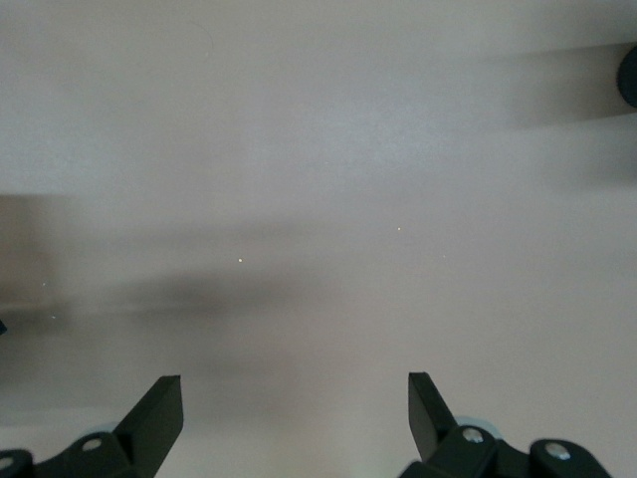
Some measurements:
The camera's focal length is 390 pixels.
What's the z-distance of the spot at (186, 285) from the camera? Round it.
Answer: 60 cm
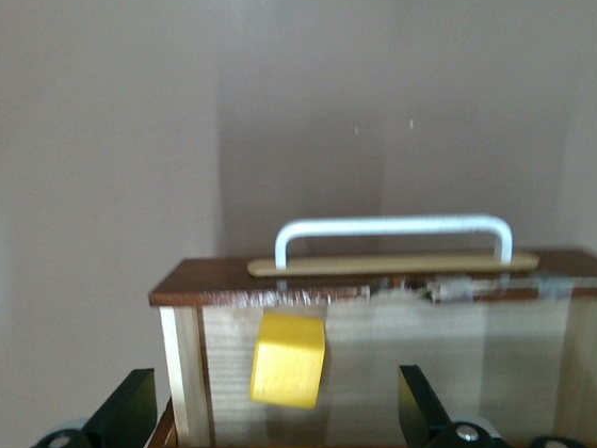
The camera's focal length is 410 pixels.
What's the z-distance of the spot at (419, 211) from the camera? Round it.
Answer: 43 cm
